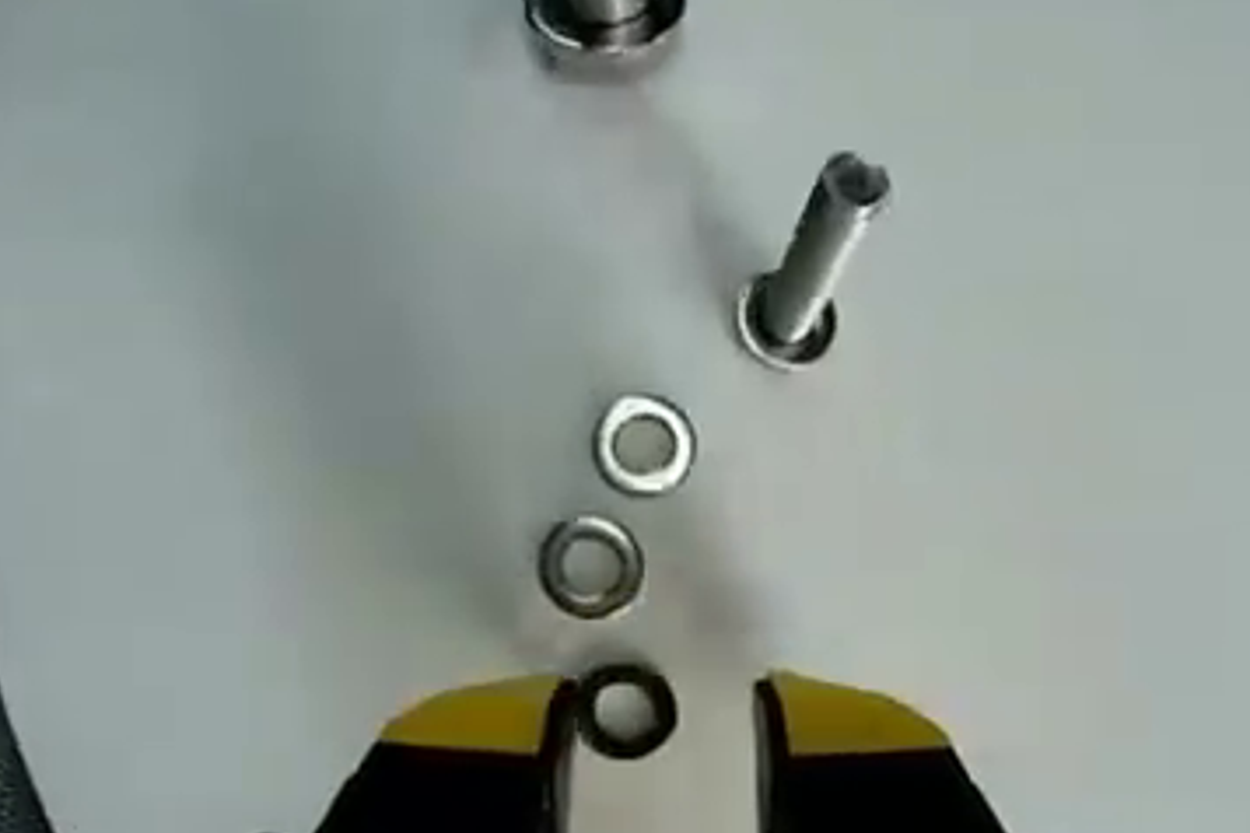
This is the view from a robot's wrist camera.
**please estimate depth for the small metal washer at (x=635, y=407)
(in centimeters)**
14.2 cm

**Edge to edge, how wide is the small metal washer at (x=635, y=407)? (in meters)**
0.019 m

